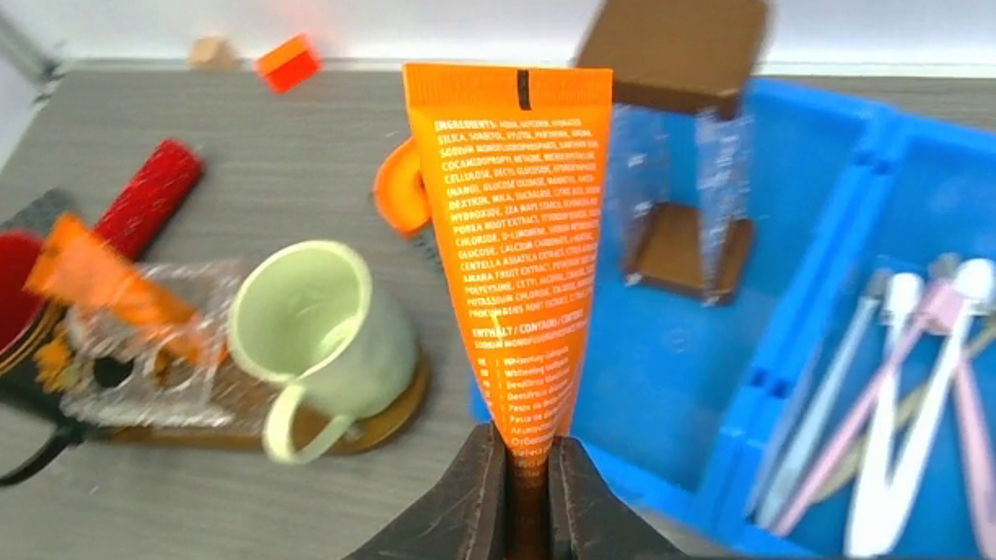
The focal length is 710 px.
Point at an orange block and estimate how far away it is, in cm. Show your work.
Position in the image: (285, 65)
Edges: (264, 80), (311, 51)
Size in pixels = √((311 - 264)² + (80 - 51)²) = 55 px
Real size ≈ 5.1 cm
Depth = focal length · real size / size in pixels = 710 · 5.1 / 55 = 65.8 cm
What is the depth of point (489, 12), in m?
0.586
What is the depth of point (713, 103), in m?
0.304
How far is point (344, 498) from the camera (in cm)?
47.2
